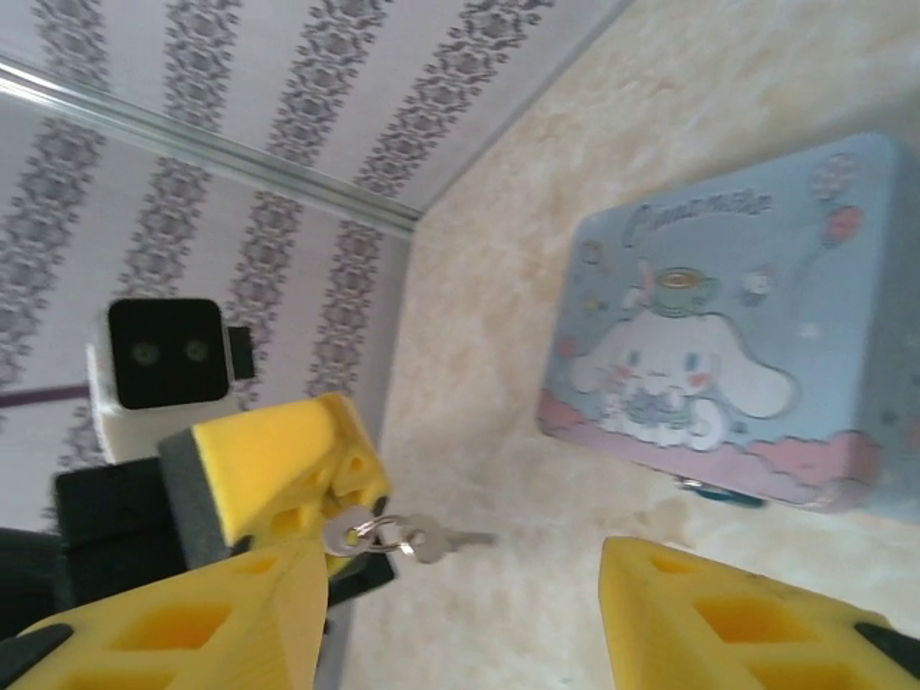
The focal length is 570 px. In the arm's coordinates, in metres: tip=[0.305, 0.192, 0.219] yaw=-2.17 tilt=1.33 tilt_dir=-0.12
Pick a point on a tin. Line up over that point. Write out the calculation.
Tin: at (705, 331)
Going straight down, the gripper lands: right of the image
Gap right in the image ≈ -0.033 m
Gap up in the image ≈ 0.112 m
Image right, in the arm's axes = (cos(yaw), sin(yaw)) = (cos(-2.17), sin(-2.17)) = (-0.564, -0.826)
Image up, in the arm's axes = (-sin(yaw), cos(yaw)) = (0.826, -0.564)
Move = gap right * image right + gap up * image up = -0.033 * (-0.564, -0.826) + 0.112 * (0.826, -0.564) = (0.111, -0.036) m
New position = tip + move = (0.305, 0.192) + (0.111, -0.036) = (0.416, 0.156) m
Distance to move = sqrt(0.111^2 + (-0.036)^2) = 0.117 m
Lined up before moving (within 0.02 m)? 0.117 >= 0.02, so no
